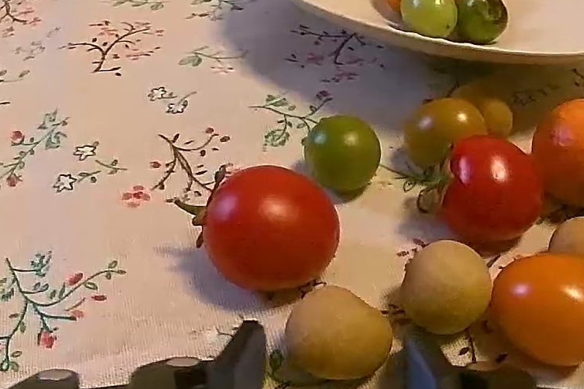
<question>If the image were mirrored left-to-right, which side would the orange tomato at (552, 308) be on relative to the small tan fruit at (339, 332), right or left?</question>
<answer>left</answer>
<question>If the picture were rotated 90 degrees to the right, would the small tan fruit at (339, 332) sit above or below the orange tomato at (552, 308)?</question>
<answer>above</answer>
